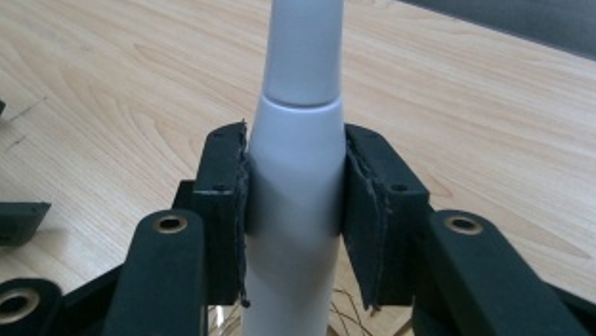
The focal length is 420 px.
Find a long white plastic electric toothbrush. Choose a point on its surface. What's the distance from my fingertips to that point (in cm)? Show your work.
Where the fingertips would meet: pixel (288, 155), depth ≈ 11.2 cm
Long white plastic electric toothbrush: pixel (297, 149), depth ≈ 8.5 cm
Ahead = object depth − fingertip depth = 8.5 − 11.2 = -2.7 cm
Right of the fingertips ≈ 0.0 cm
Down from the fingertips ≈ -0.3 cm
Straight-line distance = √(ahead² + right² + down²) = √((-2.7)² + 0.0² + (-0.3)²) = 2.7 cm
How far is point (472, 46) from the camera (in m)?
0.34
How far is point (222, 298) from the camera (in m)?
0.08
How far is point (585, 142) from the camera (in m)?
0.27
